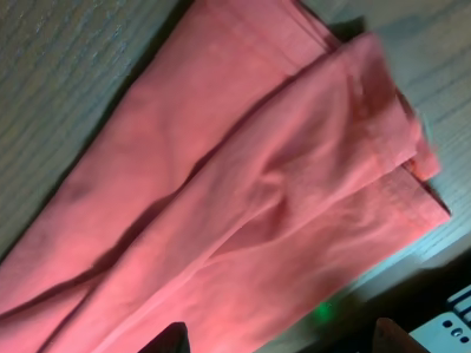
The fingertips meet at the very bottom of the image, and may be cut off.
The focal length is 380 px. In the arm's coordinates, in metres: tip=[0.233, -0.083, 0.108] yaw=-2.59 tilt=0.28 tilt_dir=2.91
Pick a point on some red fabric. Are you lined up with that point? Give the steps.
Red fabric: pixel (241, 194)
Going straight down, the gripper lands at: (235, 160)
Error right in the picture ~ 0.002 m
Error up in the picture ~ -0.016 m
Picture right, in the arm's axes = (cos(yaw), sin(yaw)) = (cos(-2.59), sin(-2.59)) = (-0.852, -0.524)
Picture up, in the arm's axes = (-sin(yaw), cos(yaw)) = (0.524, -0.852)
Move = error right * picture right + error up * picture up = 0.002 * (-0.852, -0.524) + (-0.016) * (0.524, -0.852) = (-0.010, 0.013) m
Target = tip + move = (0.233, -0.083) + (-0.010, 0.013) = (0.223, -0.070) m
Distance to move = sqrt((-0.010)**2 + 0.013**2) = 0.016 m
Lined up (within 0.02 m)? 0.016 < 0.02, so yes
